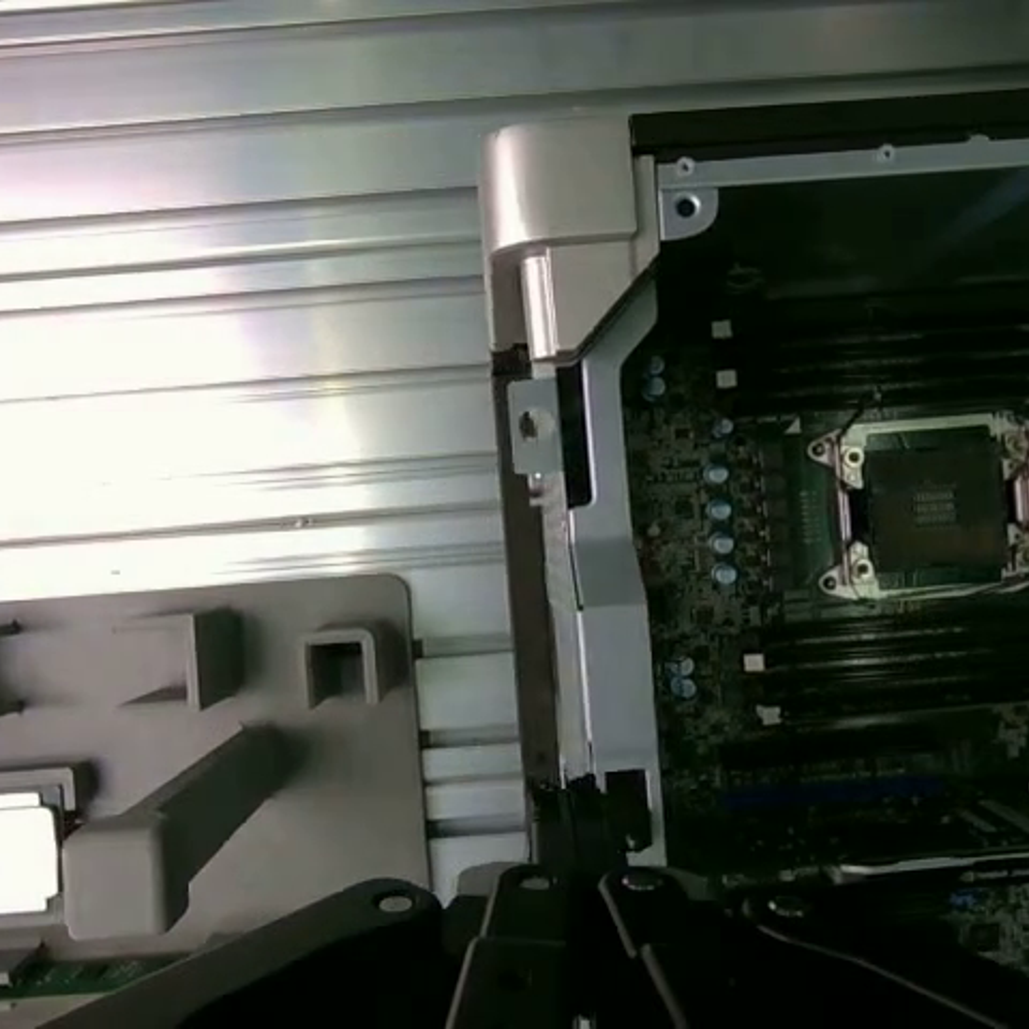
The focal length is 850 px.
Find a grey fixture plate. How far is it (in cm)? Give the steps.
Pixel: (344, 794)
Endpoints: (138, 594), (164, 953)
Size in the image = sqrt((164 - 138)**2 + (953 - 594)**2) = 360 px
Actual size ~ 15.5 cm
Depth = focal length * actual size / size in the image = 850 * 15.5 / 360 = 36.6 cm
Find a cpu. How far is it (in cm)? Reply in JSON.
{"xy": [9, 847], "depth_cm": 35.0}
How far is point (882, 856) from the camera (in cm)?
28.9
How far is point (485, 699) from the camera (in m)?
0.371
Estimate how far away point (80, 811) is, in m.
0.361
